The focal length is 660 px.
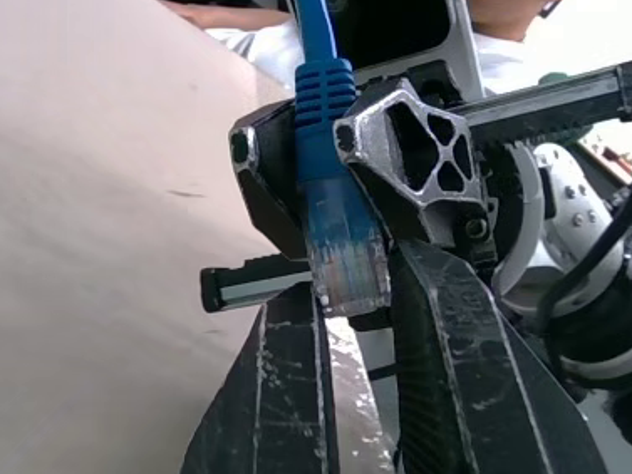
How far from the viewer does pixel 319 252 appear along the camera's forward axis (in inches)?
3.87

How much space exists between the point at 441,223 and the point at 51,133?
21.9cm

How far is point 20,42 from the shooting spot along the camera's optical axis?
1.096ft

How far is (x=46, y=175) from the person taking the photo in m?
0.265

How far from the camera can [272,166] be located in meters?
0.103

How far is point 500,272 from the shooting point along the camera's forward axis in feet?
0.621

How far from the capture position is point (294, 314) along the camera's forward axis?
0.081m

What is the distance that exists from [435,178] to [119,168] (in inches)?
8.54

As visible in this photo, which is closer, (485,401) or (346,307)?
(485,401)

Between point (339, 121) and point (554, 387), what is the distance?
0.169 ft

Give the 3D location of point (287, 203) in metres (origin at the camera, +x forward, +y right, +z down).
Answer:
(0.106, -0.005, -0.005)

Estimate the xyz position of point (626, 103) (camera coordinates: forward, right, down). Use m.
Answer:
(0.143, 0.066, -0.029)

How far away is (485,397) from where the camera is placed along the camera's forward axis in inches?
2.52

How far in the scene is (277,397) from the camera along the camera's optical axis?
2.63 inches

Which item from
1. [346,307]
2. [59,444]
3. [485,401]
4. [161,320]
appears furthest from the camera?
[161,320]

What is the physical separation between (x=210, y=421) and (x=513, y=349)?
32mm

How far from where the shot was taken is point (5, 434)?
0.168 metres

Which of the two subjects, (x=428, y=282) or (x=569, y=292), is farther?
(x=569, y=292)

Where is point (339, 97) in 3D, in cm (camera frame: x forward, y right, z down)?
(10.4, 0.4, -2.2)

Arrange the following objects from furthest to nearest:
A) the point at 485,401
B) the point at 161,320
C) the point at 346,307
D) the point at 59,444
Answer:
the point at 161,320
the point at 59,444
the point at 346,307
the point at 485,401

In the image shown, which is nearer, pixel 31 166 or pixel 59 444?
pixel 59 444

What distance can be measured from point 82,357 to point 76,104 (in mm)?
161

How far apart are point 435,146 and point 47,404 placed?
0.435 ft
